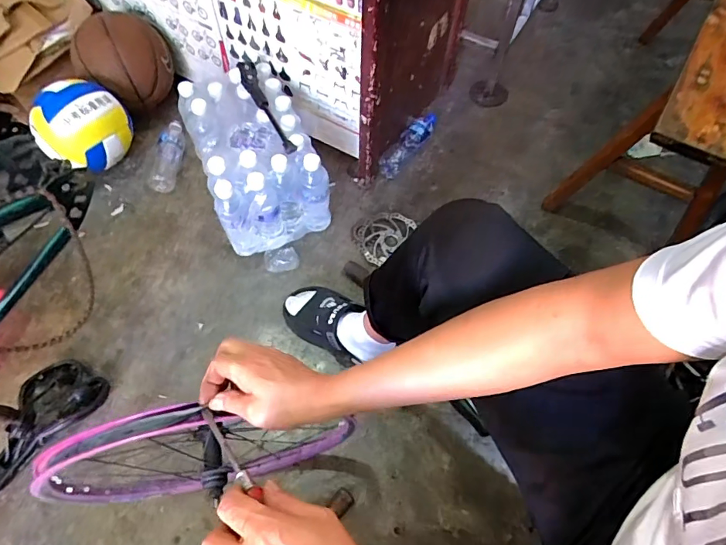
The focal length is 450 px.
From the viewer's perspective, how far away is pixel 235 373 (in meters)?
0.449

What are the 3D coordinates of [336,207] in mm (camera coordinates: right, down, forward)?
(-64, -158, 1093)

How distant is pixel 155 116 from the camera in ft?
3.945

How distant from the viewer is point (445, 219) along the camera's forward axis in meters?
0.494

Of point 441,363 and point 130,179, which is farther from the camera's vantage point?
point 130,179

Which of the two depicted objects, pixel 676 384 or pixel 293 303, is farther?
pixel 293 303

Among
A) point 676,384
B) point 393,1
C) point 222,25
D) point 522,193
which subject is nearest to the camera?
point 676,384

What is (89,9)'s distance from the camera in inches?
46.55

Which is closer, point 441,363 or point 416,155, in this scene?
point 441,363

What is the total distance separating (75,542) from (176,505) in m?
0.175

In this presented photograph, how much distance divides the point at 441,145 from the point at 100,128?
830mm

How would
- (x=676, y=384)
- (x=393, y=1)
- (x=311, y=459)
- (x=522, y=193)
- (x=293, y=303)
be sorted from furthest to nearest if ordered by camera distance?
(x=522, y=193) → (x=293, y=303) → (x=311, y=459) → (x=393, y=1) → (x=676, y=384)

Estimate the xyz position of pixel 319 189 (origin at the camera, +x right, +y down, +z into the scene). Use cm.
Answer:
(-9.2, -17.6, 95.8)

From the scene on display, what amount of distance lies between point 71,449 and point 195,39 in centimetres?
101.6

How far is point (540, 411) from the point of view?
1.473 ft

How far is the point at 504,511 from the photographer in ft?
2.638

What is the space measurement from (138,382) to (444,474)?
2.021 feet

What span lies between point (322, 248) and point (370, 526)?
581 millimetres

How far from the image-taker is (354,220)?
1.080 m

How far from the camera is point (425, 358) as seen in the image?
1.380 ft

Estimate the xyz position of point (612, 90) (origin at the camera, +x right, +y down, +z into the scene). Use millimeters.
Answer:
(754, -548, 1372)

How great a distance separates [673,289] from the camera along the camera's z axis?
29.5cm

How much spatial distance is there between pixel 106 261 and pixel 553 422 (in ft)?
3.206
